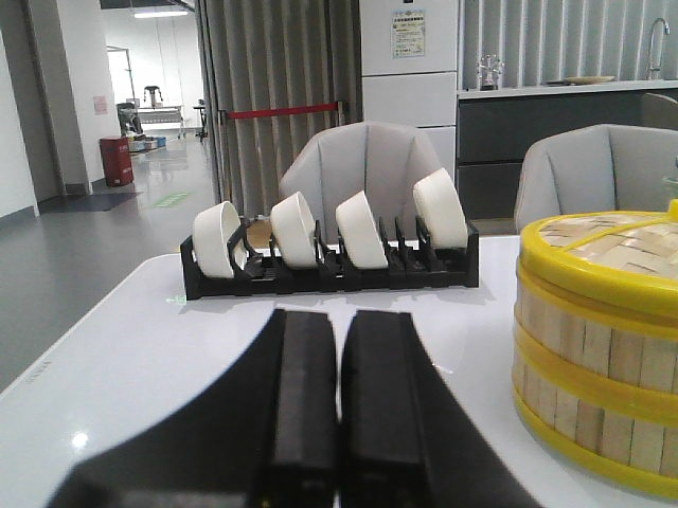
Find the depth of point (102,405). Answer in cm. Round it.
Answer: 49 centimeters
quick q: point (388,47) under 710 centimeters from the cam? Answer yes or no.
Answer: yes
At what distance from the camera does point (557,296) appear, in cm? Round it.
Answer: 37 centimeters
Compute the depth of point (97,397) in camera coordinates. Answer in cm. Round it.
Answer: 50 centimeters
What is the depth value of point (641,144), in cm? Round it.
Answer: 109 centimeters
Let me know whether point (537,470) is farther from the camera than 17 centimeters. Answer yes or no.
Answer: yes
